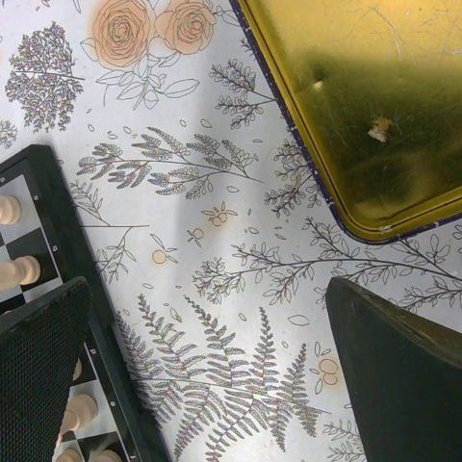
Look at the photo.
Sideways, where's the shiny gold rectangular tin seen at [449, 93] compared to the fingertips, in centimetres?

It's 10.0 centimetres right.

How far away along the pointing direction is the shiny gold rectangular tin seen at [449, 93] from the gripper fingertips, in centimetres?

7.4 centimetres ahead.

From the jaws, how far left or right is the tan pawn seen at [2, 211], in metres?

Around 0.121 metres left.

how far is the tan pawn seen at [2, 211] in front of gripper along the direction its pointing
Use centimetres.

8.3 centimetres along the approach axis.

